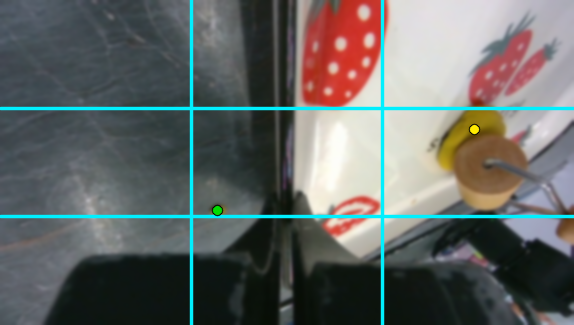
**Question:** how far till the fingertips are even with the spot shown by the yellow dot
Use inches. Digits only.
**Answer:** 2.5

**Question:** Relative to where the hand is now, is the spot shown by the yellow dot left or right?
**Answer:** right

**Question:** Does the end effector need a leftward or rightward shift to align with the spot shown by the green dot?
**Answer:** left

